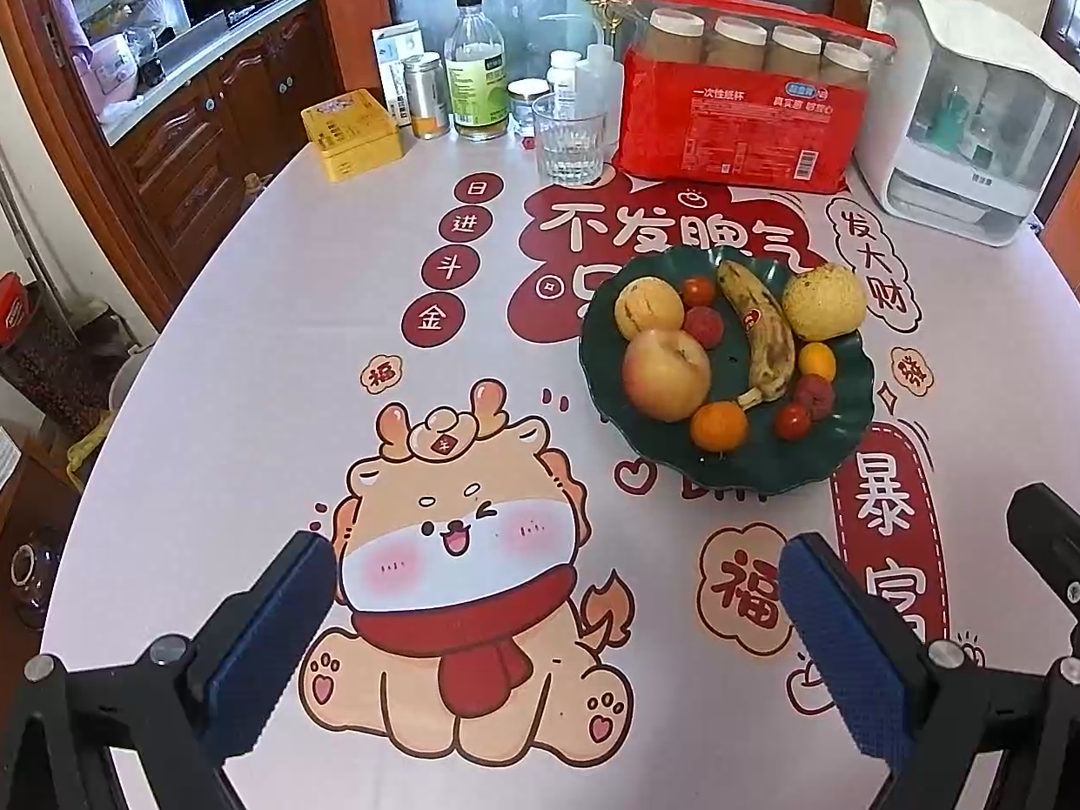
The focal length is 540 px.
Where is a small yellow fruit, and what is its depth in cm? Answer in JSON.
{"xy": [648, 307], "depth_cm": 38.2}
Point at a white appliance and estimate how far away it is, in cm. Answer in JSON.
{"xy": [976, 118], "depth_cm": 41.4}
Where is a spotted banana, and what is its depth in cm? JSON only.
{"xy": [763, 338], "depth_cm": 38.5}
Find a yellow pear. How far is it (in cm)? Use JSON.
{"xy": [825, 300], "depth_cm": 37.0}
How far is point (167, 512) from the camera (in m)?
0.341
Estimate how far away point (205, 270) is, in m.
0.508
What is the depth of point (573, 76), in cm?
56.6
